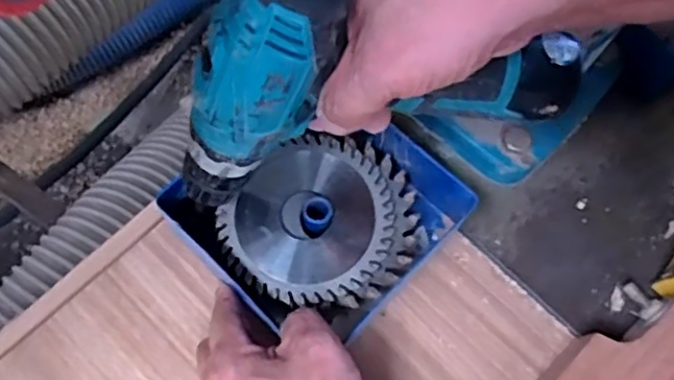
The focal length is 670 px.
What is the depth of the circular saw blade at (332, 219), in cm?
45.3
